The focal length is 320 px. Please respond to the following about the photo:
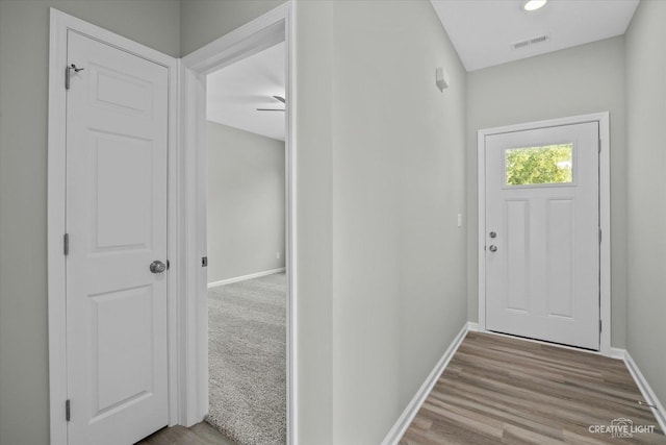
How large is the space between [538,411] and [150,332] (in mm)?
2362

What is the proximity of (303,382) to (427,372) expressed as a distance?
1.22m

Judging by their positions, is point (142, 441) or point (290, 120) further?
point (142, 441)

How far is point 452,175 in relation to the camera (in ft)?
9.44

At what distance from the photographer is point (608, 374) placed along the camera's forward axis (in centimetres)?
247

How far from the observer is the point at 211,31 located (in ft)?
5.63

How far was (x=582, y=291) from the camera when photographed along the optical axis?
2900 mm

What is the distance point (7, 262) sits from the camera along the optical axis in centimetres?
128

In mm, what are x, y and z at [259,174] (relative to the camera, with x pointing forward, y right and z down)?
(6555, -1493, -974)

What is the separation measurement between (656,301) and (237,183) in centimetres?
571

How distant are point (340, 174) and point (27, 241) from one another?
1.32 meters

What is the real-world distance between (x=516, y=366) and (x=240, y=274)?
476cm

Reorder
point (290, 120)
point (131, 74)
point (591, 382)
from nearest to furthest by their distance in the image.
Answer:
1. point (290, 120)
2. point (131, 74)
3. point (591, 382)

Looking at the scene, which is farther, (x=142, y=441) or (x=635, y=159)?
(x=635, y=159)

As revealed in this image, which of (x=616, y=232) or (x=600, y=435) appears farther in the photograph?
(x=616, y=232)

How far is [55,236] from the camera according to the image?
1399 millimetres

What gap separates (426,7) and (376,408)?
254cm

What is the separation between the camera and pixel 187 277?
1.82 metres

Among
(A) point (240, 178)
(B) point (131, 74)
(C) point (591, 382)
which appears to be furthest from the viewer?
(A) point (240, 178)

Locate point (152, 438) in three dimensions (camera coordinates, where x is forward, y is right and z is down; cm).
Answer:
(175, -98, 117)

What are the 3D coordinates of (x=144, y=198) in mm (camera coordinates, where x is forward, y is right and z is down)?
(1714, -1005, -127)

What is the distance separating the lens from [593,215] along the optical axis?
2.85 metres

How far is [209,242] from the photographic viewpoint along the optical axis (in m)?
5.53
